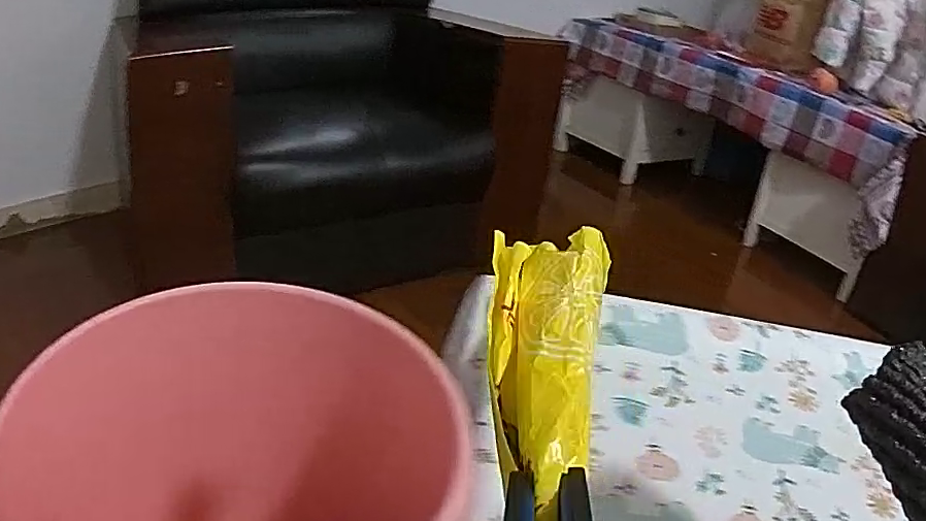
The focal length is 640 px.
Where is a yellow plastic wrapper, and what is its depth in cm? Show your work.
Location: (543, 313)
Endpoints: (495, 419), (589, 425)
Span in the image = √((589 − 495)² + (425 − 419)²) = 94 px
Actual span ≈ 2.0 cm
Distance = focal length × actual span ÷ span in the image = 640 × 2.0 ÷ 94 = 13.6 cm
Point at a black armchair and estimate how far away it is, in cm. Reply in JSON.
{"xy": [315, 126], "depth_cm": 114.3}
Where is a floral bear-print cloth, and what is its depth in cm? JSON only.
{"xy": [727, 452], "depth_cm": 34.4}
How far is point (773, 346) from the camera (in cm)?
43.5
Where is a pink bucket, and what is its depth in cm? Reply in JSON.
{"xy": [205, 420], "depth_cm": 33.7}
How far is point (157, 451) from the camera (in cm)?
31.7
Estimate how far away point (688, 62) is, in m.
1.843
